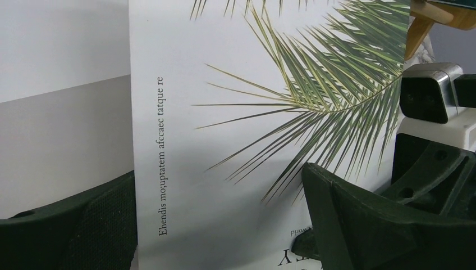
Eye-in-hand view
Question: The palm-cover book at [266, 76]: left or right of the hand? Answer in a sentence.
Answer: For alignment with the palm-cover book at [266, 76], the direction of travel is right.

Question: how far till the fingertips are even with the palm-cover book at [266, 76]
Answer in a sentence.
Answer: The palm-cover book at [266, 76] lies ahead of the gripper tips, along the gripper axis, by 3.1 centimetres.

